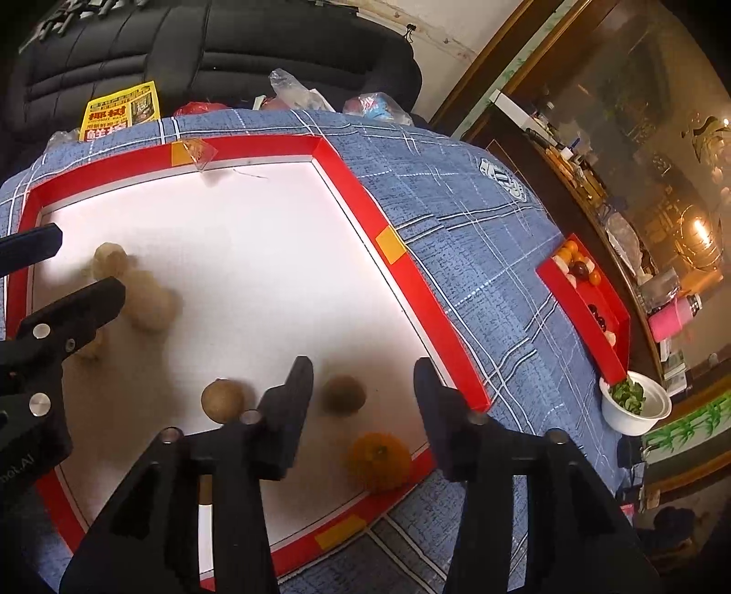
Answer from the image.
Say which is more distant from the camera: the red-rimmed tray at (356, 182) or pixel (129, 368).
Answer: red-rimmed tray at (356, 182)
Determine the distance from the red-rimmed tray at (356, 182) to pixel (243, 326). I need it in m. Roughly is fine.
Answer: 0.14
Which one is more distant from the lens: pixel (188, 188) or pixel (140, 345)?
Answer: pixel (188, 188)
